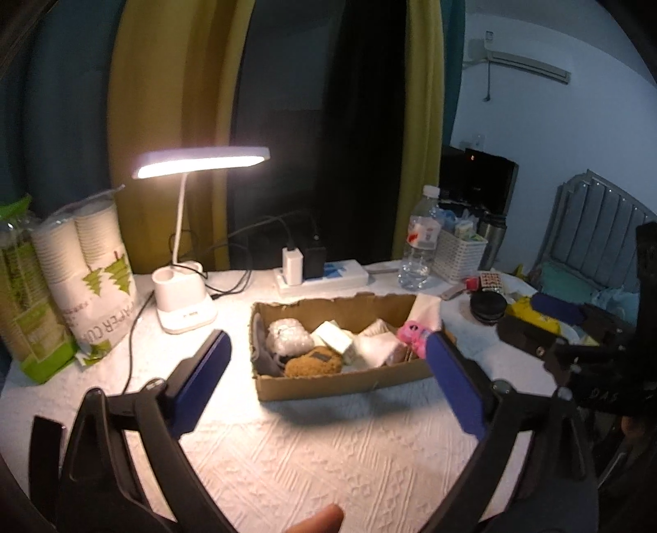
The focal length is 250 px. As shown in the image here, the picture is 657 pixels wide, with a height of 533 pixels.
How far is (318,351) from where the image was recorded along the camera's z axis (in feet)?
0.976

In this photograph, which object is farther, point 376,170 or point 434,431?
point 376,170

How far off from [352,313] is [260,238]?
59.0 cm

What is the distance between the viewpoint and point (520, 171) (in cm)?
149.6

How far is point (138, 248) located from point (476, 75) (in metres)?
2.577

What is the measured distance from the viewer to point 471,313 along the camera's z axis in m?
0.449

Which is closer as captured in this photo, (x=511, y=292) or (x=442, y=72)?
(x=511, y=292)

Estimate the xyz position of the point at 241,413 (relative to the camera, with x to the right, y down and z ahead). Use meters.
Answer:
(-0.099, 0.175, 0.248)

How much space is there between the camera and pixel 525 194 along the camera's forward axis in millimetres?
1523

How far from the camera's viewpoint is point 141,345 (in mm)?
295

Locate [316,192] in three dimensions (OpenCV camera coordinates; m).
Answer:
(-0.035, -0.277, 0.938)

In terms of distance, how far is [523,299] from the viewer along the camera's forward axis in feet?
1.400

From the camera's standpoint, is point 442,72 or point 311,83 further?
point 442,72

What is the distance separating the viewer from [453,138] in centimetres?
176.4

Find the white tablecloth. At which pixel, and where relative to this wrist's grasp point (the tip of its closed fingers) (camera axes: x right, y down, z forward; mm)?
(329, 459), offset (4, 174, 80)

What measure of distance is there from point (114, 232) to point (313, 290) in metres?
0.361

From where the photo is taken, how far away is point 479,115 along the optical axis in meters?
1.574

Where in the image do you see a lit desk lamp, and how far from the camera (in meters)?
[201,162], 0.210 meters

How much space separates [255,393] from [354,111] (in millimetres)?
1013
